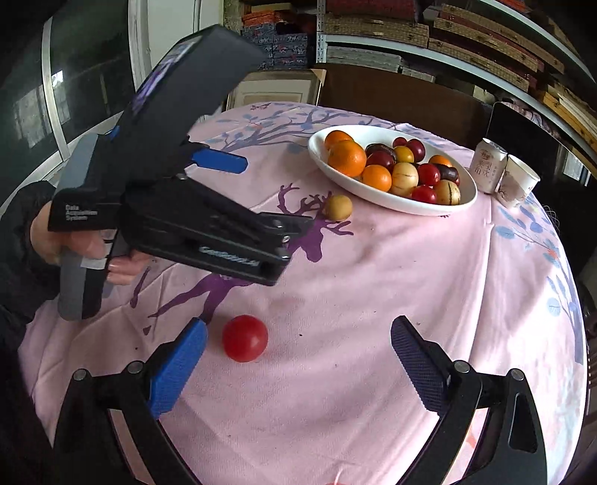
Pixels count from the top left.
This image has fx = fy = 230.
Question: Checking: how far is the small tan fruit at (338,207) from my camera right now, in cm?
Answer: 21.9 cm

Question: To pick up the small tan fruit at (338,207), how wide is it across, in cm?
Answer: 2.9 cm

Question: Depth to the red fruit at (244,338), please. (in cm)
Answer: 13.0 cm

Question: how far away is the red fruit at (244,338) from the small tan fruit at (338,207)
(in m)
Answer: 0.149 m

